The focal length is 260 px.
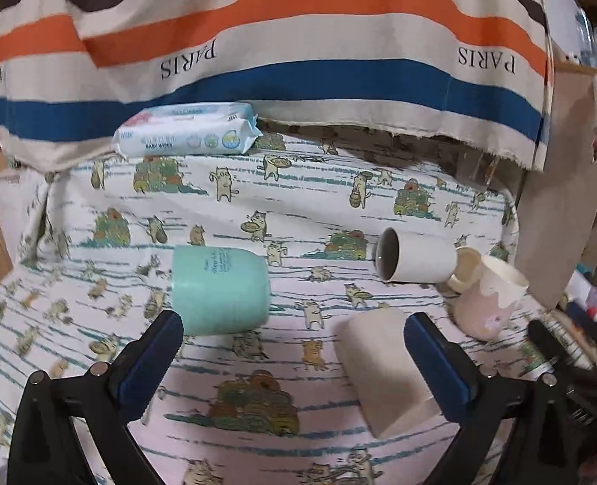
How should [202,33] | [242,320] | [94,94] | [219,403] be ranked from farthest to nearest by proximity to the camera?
[202,33]
[94,94]
[242,320]
[219,403]

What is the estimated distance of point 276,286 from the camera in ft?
1.117

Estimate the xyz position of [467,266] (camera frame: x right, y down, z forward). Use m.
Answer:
(0.285, 0.041, 0.380)

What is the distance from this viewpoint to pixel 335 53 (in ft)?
1.012

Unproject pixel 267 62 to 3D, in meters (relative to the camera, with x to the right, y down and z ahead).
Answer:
(-0.045, -0.269, 0.325)

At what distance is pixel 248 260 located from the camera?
0.242m

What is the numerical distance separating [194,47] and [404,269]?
47.6cm

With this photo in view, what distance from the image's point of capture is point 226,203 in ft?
1.192

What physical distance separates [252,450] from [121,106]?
49.3 cm

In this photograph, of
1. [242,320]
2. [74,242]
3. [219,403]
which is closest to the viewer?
[219,403]

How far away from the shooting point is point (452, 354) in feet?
0.248

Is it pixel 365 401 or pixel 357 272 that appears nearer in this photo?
pixel 365 401

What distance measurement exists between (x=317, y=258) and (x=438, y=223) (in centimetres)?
23.0

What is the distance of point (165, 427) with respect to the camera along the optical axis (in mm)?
152

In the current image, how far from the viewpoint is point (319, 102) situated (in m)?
0.362

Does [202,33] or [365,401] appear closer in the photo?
[365,401]

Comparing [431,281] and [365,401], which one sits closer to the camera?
[365,401]

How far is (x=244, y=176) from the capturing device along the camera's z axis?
13.46 inches

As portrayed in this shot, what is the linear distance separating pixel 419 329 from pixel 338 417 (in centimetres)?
14.6

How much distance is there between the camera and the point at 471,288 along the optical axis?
11.12 inches

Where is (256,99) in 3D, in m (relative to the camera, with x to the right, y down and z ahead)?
(-0.065, -0.227, 0.372)

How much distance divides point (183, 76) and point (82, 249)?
1.122 feet

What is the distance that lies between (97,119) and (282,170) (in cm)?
31.2
